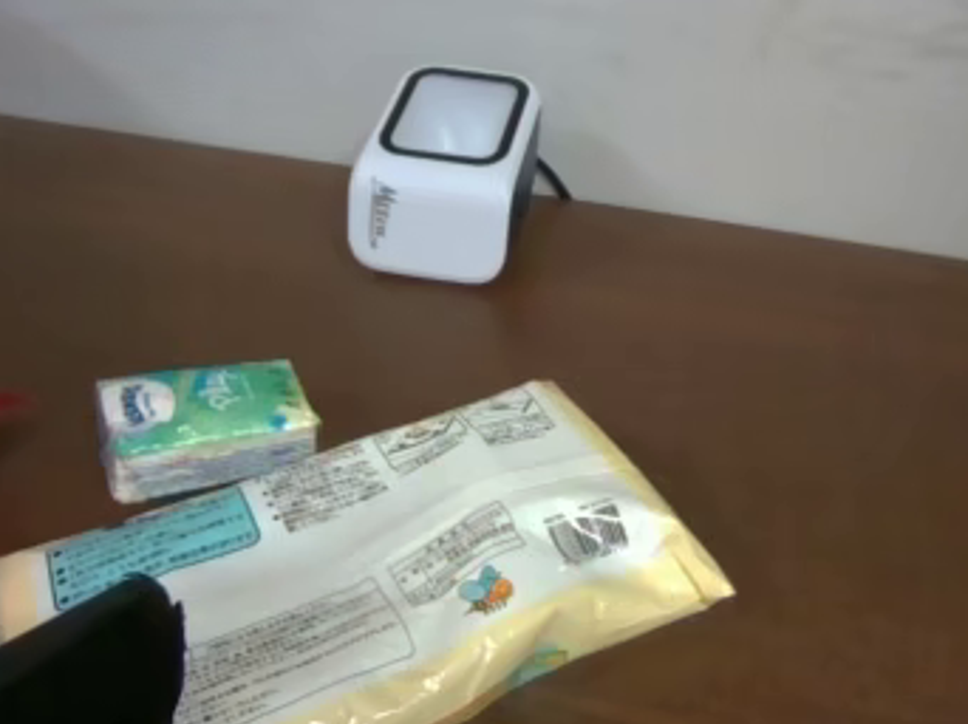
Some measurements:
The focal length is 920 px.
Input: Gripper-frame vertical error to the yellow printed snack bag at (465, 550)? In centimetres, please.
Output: Move the gripper 12.4 cm down.
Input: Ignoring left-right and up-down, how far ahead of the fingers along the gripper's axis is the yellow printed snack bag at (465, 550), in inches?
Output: 6.3 in from the fingertips.
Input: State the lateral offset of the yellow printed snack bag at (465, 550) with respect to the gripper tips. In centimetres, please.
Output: It's 4.9 cm to the left.
